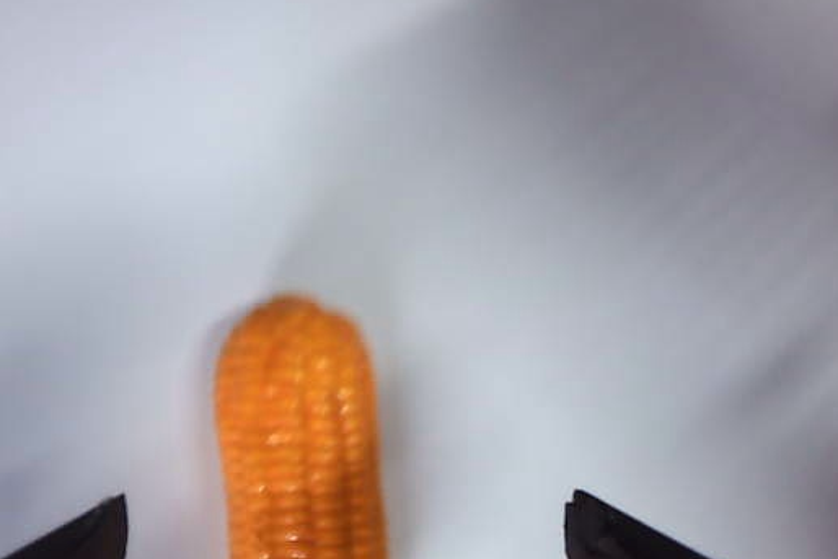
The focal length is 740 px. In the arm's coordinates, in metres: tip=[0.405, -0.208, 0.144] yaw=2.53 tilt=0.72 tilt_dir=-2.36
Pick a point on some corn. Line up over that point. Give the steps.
Corn: at (302, 517)
Going straight down, the gripper lands at: (312, 557)
Offset right in the image ≈ -0.002 m
Offset up in the image ≈ 0.010 m
Image right, in the arm's axes = (cos(yaw), sin(yaw)) = (cos(2.53), sin(2.53)) = (-0.819, 0.574)
Image up, in the arm's axes = (-sin(yaw), cos(yaw)) = (-0.574, -0.819)
Move = offset right × image right + offset up × image up = -0.002 × (-0.819, 0.574) + 0.010 × (-0.574, -0.819) = (-0.004, -0.009) m
Target = tip + move = (0.405, -0.208) + (-0.004, -0.009) = (0.401, -0.217) m
Length of the move = √((-0.004)² + (-0.009)²) = 0.010 m
Already lined up (within 0.02 m)? 0.010 < 0.02, so yes
